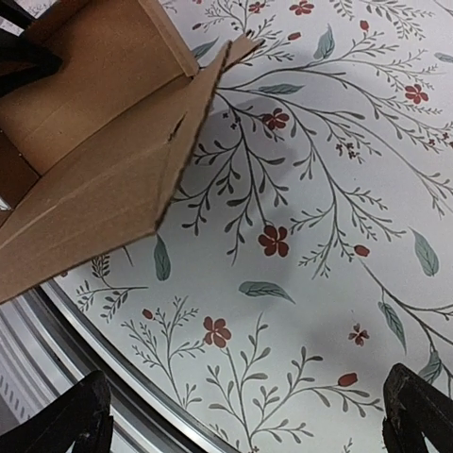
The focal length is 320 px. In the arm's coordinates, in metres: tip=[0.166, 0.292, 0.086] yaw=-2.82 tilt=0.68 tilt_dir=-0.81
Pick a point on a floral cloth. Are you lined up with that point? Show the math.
Floral cloth: pixel (351, 231)
Spot straight below the gripper: (292, 343)
Error right in the picture ≈ 0.034 m
Error up in the picture ≈ 0.059 m
Picture right, in the arm's axes = (cos(yaw), sin(yaw)) = (cos(-2.82), sin(-2.82)) = (-0.949, -0.316)
Picture up, in the arm's axes = (-sin(yaw), cos(yaw)) = (0.316, -0.949)
Move = error right * picture right + error up * picture up = 0.034 * (-0.949, -0.316) + 0.059 * (0.316, -0.949) = (-0.014, -0.067) m
Target = tip + move = (0.166, 0.292) + (-0.014, -0.067) = (0.152, 0.225) m
Distance to move = sqrt((-0.014)^2 + (-0.067)^2) = 0.068 m
Lined up (within 0.02 m)? 0.068 >= 0.02, so no
